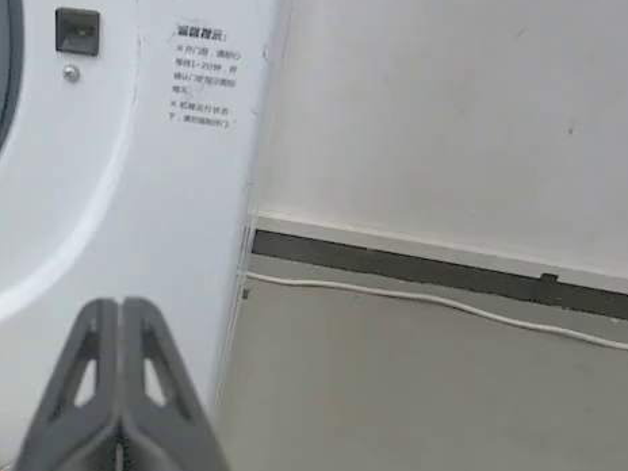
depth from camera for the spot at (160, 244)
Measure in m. 0.362 metres
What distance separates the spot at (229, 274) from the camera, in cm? 37.2 centimetres
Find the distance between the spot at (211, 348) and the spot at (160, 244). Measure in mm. 79 millimetres
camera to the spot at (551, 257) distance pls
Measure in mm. 995 millimetres
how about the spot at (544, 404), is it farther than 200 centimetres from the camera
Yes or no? no
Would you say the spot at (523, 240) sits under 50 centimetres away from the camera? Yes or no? no
